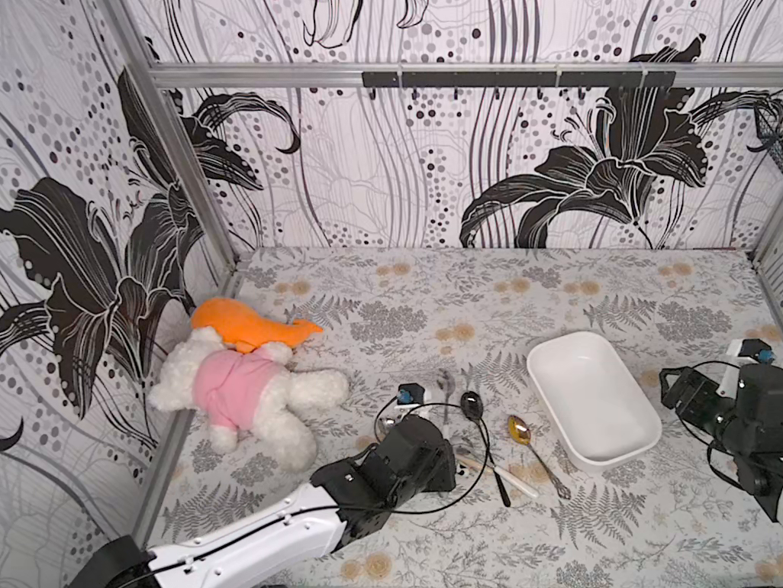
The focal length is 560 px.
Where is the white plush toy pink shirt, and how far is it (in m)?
(234, 369), 0.936 m
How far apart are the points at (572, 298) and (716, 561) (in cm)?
53.9
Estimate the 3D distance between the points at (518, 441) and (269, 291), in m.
0.612
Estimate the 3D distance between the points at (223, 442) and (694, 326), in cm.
89.6
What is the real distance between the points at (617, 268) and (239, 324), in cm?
77.9
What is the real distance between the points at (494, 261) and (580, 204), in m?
0.220
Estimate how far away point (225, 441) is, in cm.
91.4
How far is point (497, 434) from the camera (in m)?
0.962
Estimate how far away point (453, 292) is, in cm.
117.6
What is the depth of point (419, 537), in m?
0.855
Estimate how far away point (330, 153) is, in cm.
107.9
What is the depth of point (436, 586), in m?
0.813
